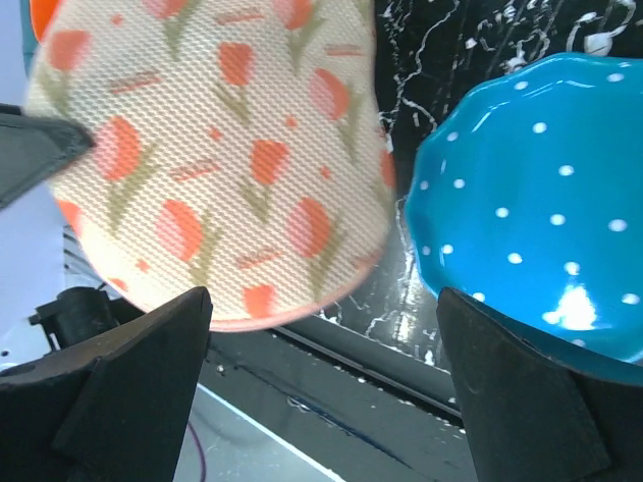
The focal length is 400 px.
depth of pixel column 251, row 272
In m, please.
0.200 meters.
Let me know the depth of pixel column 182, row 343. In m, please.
0.121 meters.
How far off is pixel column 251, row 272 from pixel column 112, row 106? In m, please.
0.099 meters.
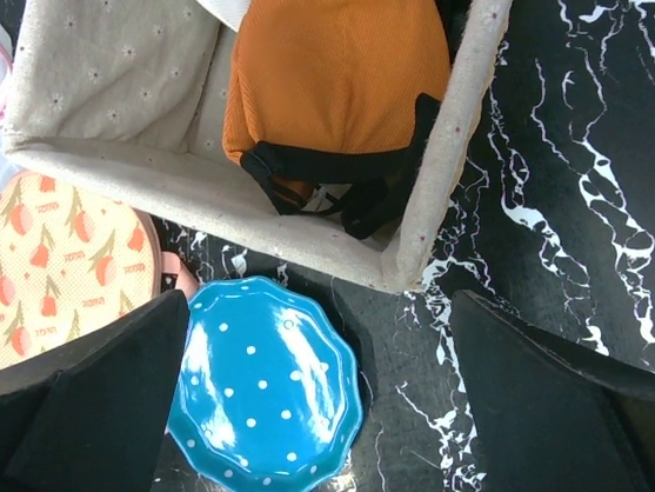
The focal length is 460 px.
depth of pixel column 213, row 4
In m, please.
0.297 meters.
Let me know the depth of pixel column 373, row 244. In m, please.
0.229 meters.
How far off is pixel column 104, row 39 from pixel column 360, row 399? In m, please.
0.318 meters.
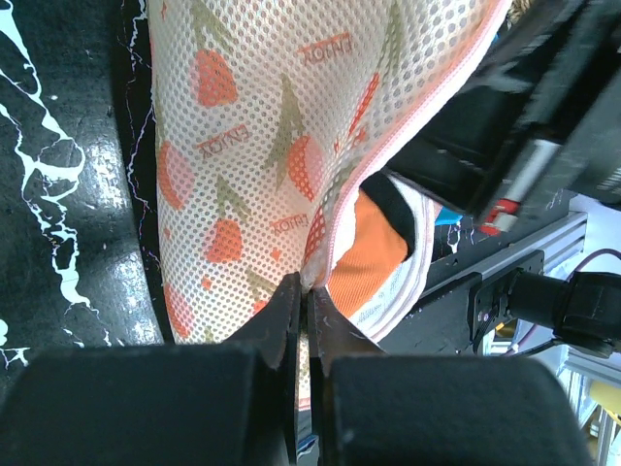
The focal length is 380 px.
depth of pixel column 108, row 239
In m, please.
0.191 meters.
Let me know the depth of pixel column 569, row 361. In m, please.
0.755 meters.
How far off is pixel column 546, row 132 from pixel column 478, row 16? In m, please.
0.081 meters.
